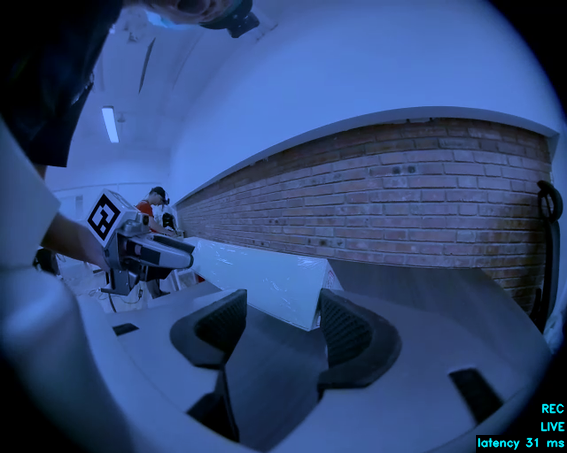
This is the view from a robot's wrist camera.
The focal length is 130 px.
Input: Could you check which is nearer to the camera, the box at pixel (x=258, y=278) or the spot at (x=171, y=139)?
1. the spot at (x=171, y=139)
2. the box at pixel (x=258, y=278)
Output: 2. the box at pixel (x=258, y=278)
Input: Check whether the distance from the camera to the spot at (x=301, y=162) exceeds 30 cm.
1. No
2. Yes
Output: 2. Yes
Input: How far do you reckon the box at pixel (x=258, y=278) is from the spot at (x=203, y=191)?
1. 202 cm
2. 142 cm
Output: 1. 202 cm
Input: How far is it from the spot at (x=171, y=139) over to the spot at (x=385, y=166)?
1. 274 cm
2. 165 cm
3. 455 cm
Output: 3. 455 cm
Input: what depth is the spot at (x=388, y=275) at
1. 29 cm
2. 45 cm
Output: 2. 45 cm
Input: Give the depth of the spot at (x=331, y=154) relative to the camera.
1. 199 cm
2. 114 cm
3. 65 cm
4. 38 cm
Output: 3. 65 cm
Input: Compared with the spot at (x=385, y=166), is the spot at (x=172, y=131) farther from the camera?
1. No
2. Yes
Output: 2. Yes
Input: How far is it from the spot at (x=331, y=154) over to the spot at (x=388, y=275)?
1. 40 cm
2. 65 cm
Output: 2. 65 cm
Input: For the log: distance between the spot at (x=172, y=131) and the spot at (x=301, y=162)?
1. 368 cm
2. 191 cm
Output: 1. 368 cm
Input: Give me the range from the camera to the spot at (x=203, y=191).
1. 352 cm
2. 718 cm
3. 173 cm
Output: 3. 173 cm
